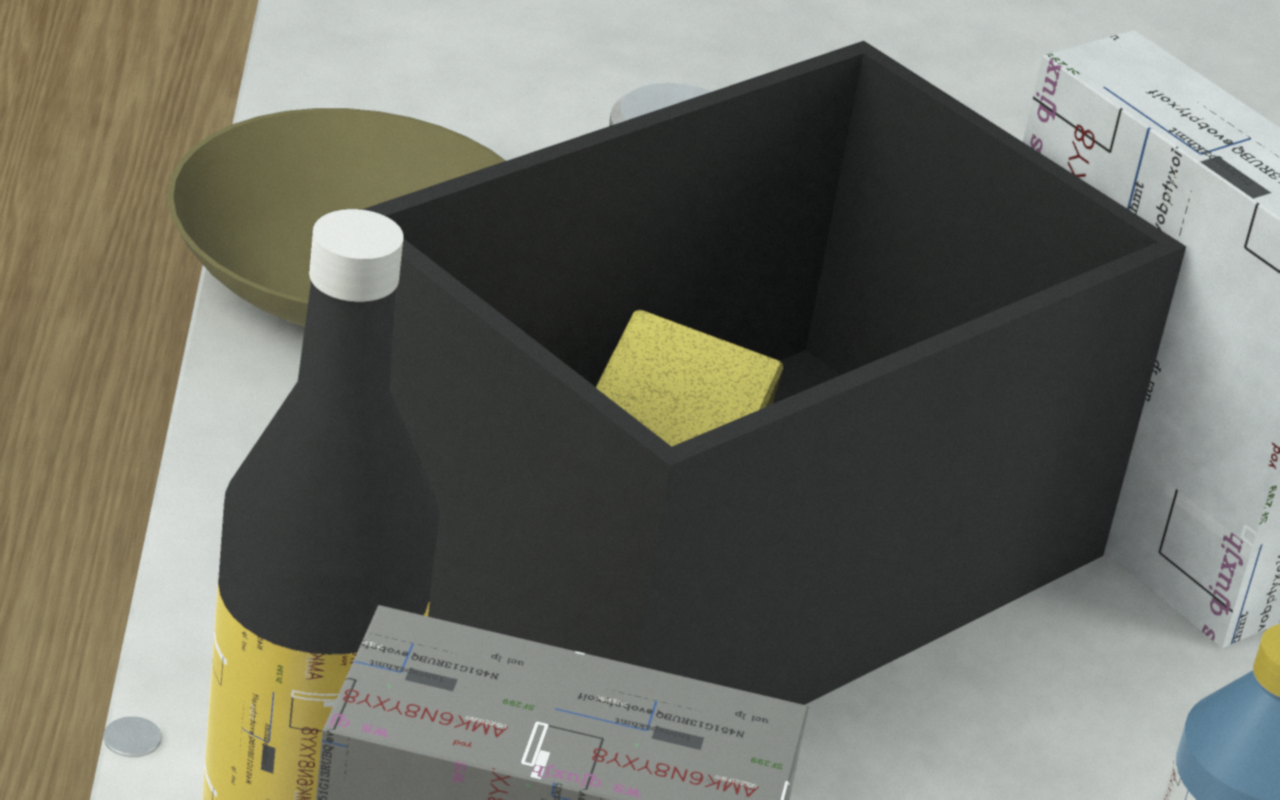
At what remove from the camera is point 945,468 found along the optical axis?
54.19 inches

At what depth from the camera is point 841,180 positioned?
5.109ft

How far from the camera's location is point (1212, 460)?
1441 mm

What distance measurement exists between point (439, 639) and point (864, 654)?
0.390 m

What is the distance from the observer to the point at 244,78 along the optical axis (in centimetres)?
176.3

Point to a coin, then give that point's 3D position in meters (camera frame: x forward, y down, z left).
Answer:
(132,737), at (1.326, 0.136, 0.204)

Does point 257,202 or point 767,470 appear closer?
point 767,470

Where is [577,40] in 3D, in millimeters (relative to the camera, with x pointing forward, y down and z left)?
(1843, -201, 35)

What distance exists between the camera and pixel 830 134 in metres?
1.535

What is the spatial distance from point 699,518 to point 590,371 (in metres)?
0.245

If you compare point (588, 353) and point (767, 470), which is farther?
point (588, 353)

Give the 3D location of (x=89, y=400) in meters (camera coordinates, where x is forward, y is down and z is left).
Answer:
(3.047, 0.000, 0.508)

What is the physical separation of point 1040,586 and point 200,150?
1.524ft

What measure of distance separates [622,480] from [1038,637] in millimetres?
277

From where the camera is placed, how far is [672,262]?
1503 millimetres

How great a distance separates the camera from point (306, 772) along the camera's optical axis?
3.891 ft

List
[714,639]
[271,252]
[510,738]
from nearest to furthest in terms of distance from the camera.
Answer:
[510,738] < [714,639] < [271,252]

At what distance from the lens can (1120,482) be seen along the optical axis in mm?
1488
